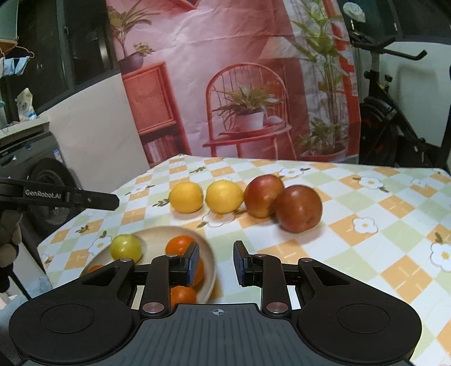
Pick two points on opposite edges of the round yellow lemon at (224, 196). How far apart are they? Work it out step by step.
Physical size ≈ 5.5 cm
Edges: (224, 180), (224, 214)
Size in the image = 214 − 180 = 34 px
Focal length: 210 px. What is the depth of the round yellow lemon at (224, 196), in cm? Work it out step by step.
Depth = focal length × physical size / size in the image = 210 × 5.5 / 34 = 34.0 cm
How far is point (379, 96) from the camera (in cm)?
84.2
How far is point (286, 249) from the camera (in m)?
0.25
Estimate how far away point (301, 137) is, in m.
1.02
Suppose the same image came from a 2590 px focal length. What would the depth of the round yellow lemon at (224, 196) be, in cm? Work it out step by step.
Depth = focal length × physical size / size in the image = 2590 × 5.5 / 34 = 419.0 cm
